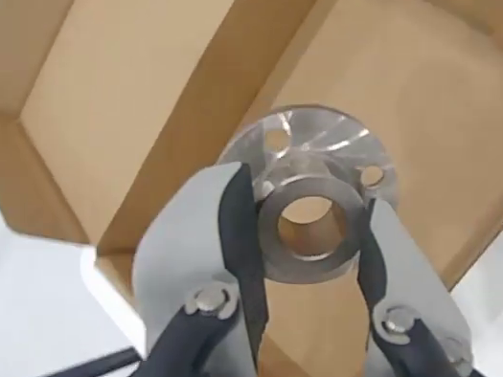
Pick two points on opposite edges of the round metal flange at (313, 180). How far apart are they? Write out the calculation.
Physical size ~ 5.1 cm
Edges: (284, 108), (349, 267)
Apparent size = sqrt((349 - 284)**2 + (267 - 108)**2) = 172 px
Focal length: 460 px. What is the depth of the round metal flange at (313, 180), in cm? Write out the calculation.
Distance = focal length * physical size / apparent size = 460 * 5.1 / 172 = 13.6 cm
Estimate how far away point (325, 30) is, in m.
0.333
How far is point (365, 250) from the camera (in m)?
0.121
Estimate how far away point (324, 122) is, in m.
0.136
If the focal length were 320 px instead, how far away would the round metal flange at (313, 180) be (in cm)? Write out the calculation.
Distance = focal length * physical size / apparent size = 320 * 5.1 / 172 = 9.5 cm
